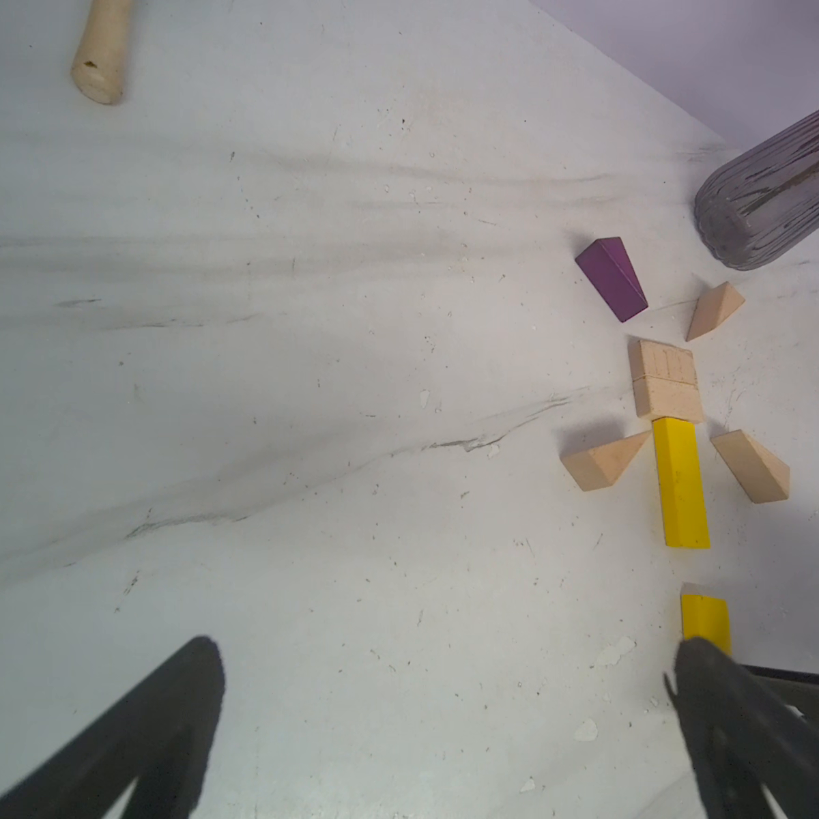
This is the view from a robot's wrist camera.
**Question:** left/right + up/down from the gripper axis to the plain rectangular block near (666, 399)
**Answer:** right by 6.4 in; down by 2.7 in

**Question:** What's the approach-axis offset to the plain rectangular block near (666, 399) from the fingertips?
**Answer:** 10.0 in

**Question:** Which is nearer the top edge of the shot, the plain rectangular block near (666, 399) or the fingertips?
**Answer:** the plain rectangular block near (666, 399)

